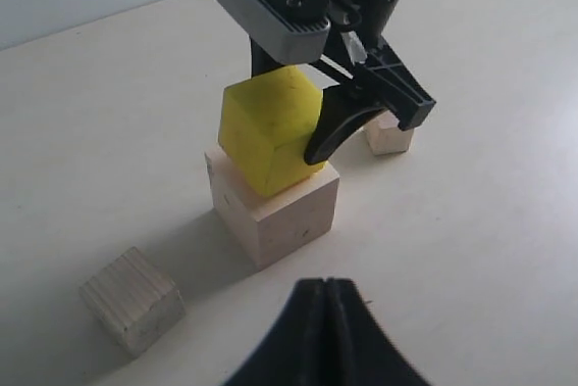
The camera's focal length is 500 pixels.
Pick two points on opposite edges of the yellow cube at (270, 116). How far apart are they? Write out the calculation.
Actual size ≈ 8.1 cm
Endpoints: (251, 80), (302, 179)
Size in pixels = √((302 - 251)² + (179 - 80)²) = 111 px
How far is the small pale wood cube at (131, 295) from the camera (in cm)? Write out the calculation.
Actual size ≈ 6.6 cm
Endpoints: (108, 266), (162, 333)
Size in pixels = √((162 - 108)² + (333 - 266)²) = 86 px
Distance from the camera = focal length · actual size / size in pixels = 500 · 6.6 / 86 = 38.4 cm
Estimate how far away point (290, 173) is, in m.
0.358
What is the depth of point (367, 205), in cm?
47.8
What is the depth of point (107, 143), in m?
0.504
